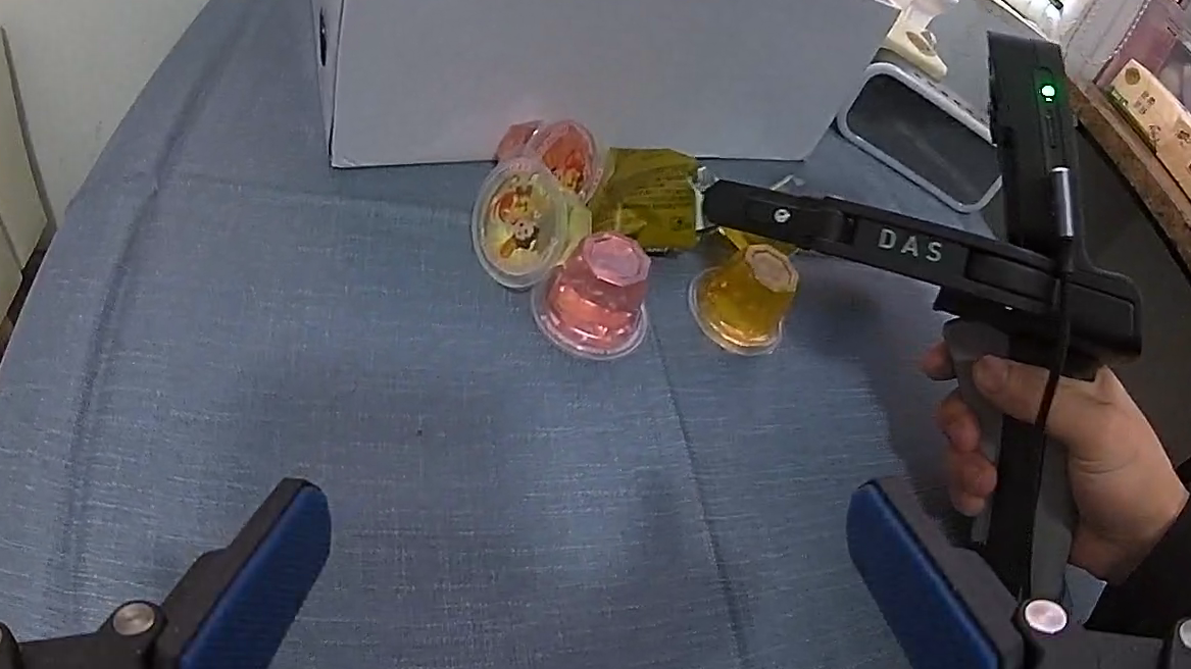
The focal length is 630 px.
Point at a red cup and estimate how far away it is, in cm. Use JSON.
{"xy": [591, 306], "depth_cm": 22.5}
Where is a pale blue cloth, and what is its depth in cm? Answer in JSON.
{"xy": [591, 665], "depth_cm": 15.8}
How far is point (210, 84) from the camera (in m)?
0.256
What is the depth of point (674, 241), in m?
0.262
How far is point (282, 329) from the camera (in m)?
0.193
